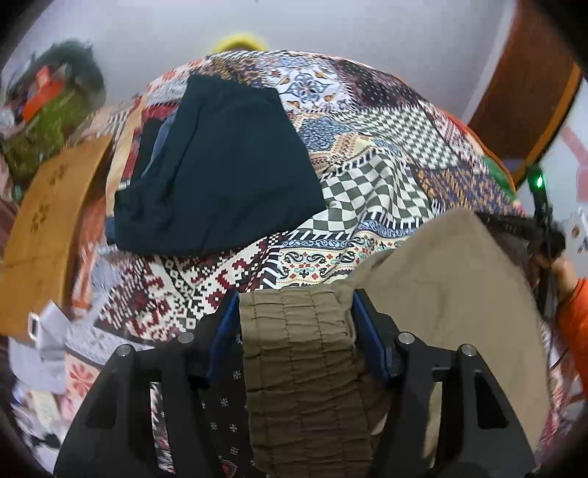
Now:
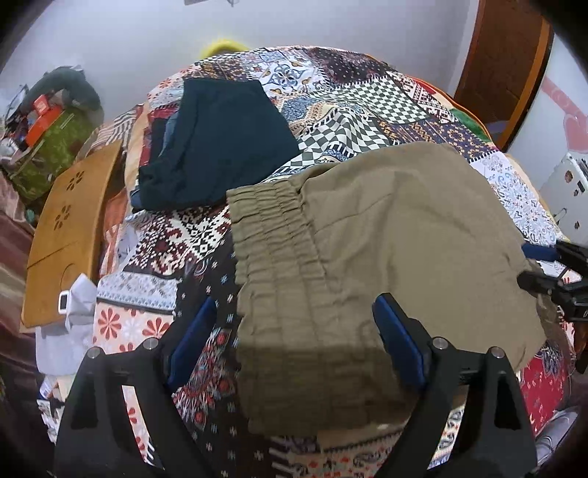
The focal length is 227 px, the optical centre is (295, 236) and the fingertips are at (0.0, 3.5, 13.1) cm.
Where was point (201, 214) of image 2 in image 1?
[190, 259]
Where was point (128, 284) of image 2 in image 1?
[100, 343]
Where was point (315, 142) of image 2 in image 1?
[344, 192]
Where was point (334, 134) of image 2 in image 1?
[372, 188]
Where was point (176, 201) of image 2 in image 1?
[159, 245]
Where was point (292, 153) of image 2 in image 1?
[314, 202]
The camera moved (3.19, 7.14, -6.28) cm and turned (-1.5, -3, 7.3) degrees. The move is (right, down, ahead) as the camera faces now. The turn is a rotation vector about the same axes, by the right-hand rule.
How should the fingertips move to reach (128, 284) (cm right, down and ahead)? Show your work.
Match in image 1: (100, 343)
Lens distortion: too large to triangulate
Depth ~ 22.5 cm
Right of the camera ~ -21.2 cm
Down from the camera ~ 6.0 cm
Offset = (right, down, depth) - fingertips = (-21.2, 6.0, 22.5) - (0.0, 3.5, 13.1) = (-21.2, 2.5, 9.4) cm
Between the fingers? no
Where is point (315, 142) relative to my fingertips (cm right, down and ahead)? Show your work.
Match in image 1: (344, 192)
Lens distortion: too large to triangulate
Depth ~ 30.1 cm
Right of the camera ~ 2.8 cm
Down from the camera ~ -13.4 cm
Offset = (right, down, depth) - fingertips = (2.8, -13.4, 30.1) - (0.0, 3.5, 13.1) = (2.8, -16.9, 17.0) cm
Between the fingers? no
